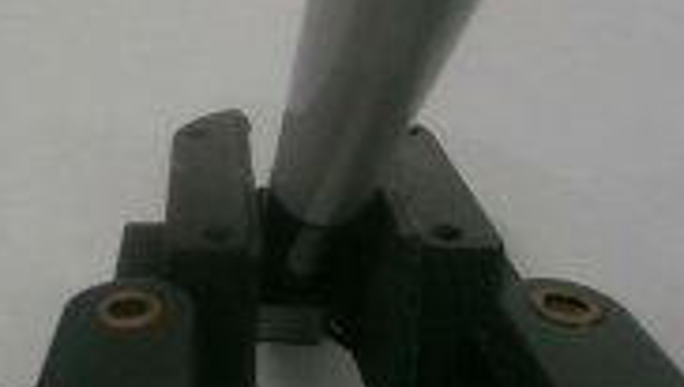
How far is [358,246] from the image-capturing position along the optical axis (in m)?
0.094

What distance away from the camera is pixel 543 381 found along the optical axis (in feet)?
0.215

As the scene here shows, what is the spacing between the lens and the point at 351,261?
97 millimetres

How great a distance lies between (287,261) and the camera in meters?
0.096

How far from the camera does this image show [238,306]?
3.04 inches

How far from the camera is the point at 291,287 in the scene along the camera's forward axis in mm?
98

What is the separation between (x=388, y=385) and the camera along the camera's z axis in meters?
0.085

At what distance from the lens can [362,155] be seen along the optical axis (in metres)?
0.077
